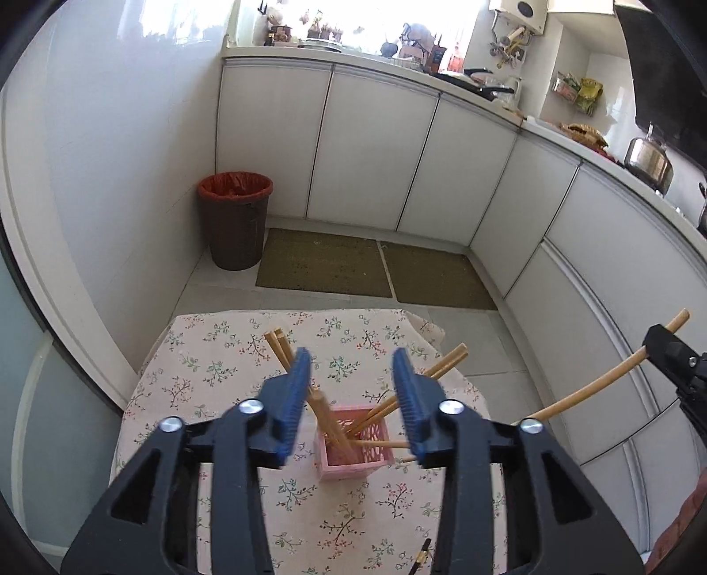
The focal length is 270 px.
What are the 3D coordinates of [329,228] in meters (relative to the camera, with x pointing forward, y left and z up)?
(1.188, 0.104, 0.266)

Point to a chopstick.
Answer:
[421,560]

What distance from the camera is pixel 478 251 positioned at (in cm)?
121.1

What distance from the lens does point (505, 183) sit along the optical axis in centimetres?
100.2

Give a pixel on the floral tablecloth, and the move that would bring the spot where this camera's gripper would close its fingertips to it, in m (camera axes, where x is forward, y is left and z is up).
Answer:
[211,367], offset (0.250, 0.225, -0.090)

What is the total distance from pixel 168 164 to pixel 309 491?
2.588 feet

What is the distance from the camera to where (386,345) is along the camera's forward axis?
488mm

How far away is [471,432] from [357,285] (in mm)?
950

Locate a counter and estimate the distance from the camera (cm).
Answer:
(542, 130), 72.0 cm

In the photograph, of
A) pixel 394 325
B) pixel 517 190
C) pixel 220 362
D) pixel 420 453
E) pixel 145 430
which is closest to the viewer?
pixel 420 453

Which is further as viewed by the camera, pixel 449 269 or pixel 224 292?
pixel 449 269

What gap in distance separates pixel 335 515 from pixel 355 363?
9.88 inches

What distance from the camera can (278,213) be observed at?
3.595ft

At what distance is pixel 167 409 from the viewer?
0.308 m

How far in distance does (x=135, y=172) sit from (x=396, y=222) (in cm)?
102.0

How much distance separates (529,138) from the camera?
0.820 metres

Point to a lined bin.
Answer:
[233, 221]

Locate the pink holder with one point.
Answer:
(354, 459)

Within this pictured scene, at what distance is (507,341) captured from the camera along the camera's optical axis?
0.957m

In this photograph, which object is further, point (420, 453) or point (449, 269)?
point (449, 269)

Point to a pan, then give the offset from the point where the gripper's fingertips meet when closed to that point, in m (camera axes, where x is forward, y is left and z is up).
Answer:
(481, 86), offset (0.711, -0.561, 0.918)

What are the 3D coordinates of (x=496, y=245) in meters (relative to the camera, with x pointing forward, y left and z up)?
(1.080, -0.632, 0.193)

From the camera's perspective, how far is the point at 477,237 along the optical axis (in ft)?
4.024
